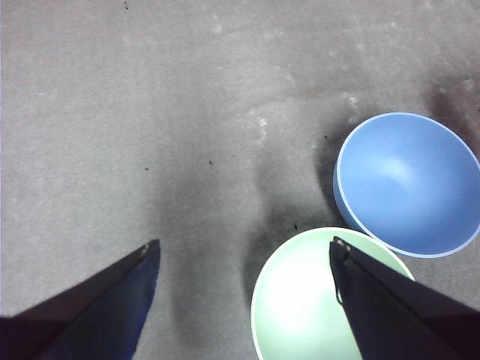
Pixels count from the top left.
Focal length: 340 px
[request] What's the depth of the green bowl at pixel (307, 301) in this frame? Report lengths in m. Digits only.
[reply] 0.347
[request] How much should the claw move across and up or down to aim at the green bowl at pixel (307, 301)? Report lengths in m.
[reply] right by 0.062, down by 0.165
[request] How far must the arm move sideways so the gripper is aligned with the blue bowl at pixel (409, 184)? Report lengths in m.
[reply] right by 0.186
[request] If we only count the gripper's forward direction, how far is the blue bowl at pixel (409, 184) from the fingertips? Report lengths in m. Digits only.
[reply] 0.249
